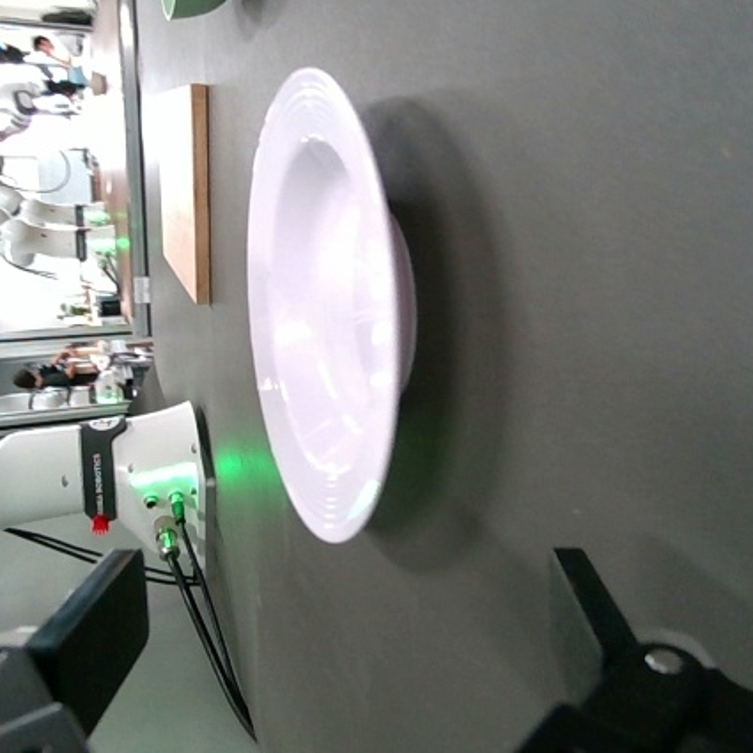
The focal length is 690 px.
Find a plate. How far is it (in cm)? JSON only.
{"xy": [332, 314], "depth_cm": 36.8}
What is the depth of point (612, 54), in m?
0.179
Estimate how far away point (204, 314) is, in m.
0.802
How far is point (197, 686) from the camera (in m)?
0.769
